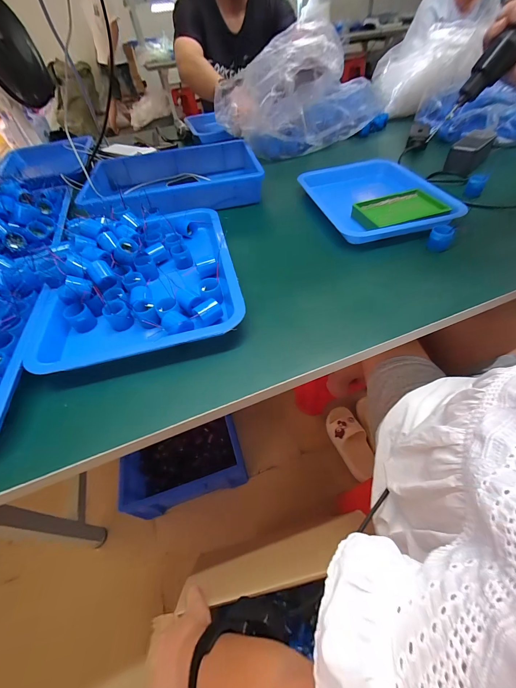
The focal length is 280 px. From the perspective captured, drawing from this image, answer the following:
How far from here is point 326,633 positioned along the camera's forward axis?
0.157 m

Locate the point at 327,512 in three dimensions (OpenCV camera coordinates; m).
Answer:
(0.210, 0.503, 0.859)

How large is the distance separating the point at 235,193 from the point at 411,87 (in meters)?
0.820

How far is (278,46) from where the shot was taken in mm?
700

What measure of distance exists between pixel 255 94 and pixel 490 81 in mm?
646

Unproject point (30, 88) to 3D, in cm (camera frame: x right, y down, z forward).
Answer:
(-88.6, -100.0, 106.5)

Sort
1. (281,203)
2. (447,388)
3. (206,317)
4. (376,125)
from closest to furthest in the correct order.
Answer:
1. (206,317)
2. (447,388)
3. (281,203)
4. (376,125)

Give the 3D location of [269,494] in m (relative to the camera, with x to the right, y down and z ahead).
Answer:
(0.040, 0.488, 0.932)

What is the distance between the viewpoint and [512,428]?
19.1 centimetres

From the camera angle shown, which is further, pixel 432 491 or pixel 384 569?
pixel 432 491

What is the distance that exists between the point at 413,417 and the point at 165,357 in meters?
0.342

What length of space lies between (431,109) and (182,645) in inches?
51.43

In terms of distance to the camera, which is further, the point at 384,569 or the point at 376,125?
the point at 376,125

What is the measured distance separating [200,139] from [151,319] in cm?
85.4

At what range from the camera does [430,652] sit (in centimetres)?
12.9

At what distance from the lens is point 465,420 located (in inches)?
9.53

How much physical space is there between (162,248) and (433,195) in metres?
0.515

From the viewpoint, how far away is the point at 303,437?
1014 mm

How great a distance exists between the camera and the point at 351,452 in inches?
37.32

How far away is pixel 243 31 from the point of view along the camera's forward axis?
112.1 cm

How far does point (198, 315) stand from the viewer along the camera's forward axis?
13.77 inches

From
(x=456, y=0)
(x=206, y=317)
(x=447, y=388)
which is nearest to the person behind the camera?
(x=206, y=317)

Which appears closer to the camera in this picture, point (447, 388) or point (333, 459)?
point (447, 388)
